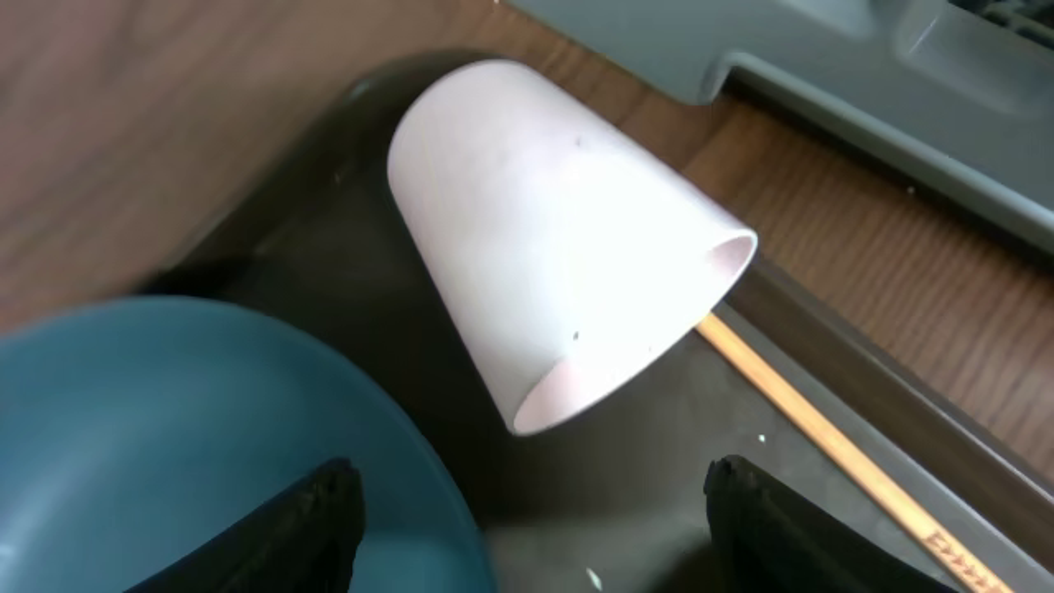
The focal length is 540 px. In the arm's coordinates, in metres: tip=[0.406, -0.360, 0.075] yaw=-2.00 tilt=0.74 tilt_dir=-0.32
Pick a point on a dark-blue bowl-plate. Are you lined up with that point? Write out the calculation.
Dark-blue bowl-plate: at (181, 404)
Spot straight below the gripper: (552, 472)
Gap right in the picture: about -0.113 m
Gap up in the picture: about 0.020 m
Picture right, in the arm's axes = (cos(yaw), sin(yaw)) = (cos(-2.00), sin(-2.00)) = (-0.416, -0.909)
Picture up, in the arm's axes = (-sin(yaw), cos(yaw)) = (0.909, -0.416)
Move = gap right * picture right + gap up * picture up = -0.113 * (-0.416, -0.909) + 0.020 * (0.909, -0.416) = (0.065, 0.094) m
New position = tip + move = (0.406, -0.360) + (0.065, 0.094) = (0.471, -0.266) m
Distance to move = sqrt(0.065^2 + 0.094^2) = 0.114 m
Lined up (within 0.02 m)? 0.114 >= 0.02, so no
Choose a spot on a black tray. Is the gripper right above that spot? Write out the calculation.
Black tray: at (583, 493)
Spot straight below the gripper: (552, 472)
Gap right in the picture: about 0.011 m
Gap up in the picture: about -0.006 m
Picture right, in the arm's axes = (cos(yaw), sin(yaw)) = (cos(-2.00), sin(-2.00)) = (-0.416, -0.909)
Picture up, in the arm's axes = (-sin(yaw), cos(yaw)) = (0.909, -0.416)
Move = gap right * picture right + gap up * picture up = 0.011 * (-0.416, -0.909) + (-0.006) * (0.909, -0.416) = (-0.010, -0.008) m
New position = tip + move = (0.406, -0.360) + (-0.010, -0.008) = (0.396, -0.368) m
Distance to move = sqrt((-0.010)^2 + (-0.008)^2) = 0.013 m
Lined up (within 0.02 m)? 0.013 < 0.02, so yes
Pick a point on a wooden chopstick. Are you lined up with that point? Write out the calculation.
Wooden chopstick: at (832, 442)
Spot straight below the gripper: (552, 472)
Gap right in the picture: about 0.084 m
Gap up in the picture: about 0.009 m
Picture right, in the arm's axes = (cos(yaw), sin(yaw)) = (cos(-2.00), sin(-2.00)) = (-0.416, -0.909)
Picture up, in the arm's axes = (-sin(yaw), cos(yaw)) = (0.909, -0.416)
Move = gap right * picture right + gap up * picture up = 0.084 * (-0.416, -0.909) + 0.009 * (0.909, -0.416) = (-0.027, -0.080) m
New position = tip + move = (0.406, -0.360) + (-0.027, -0.080) = (0.379, -0.440) m
Distance to move = sqrt((-0.027)^2 + (-0.080)^2) = 0.084 m
Lined up (within 0.02 m)? 0.084 >= 0.02, so no
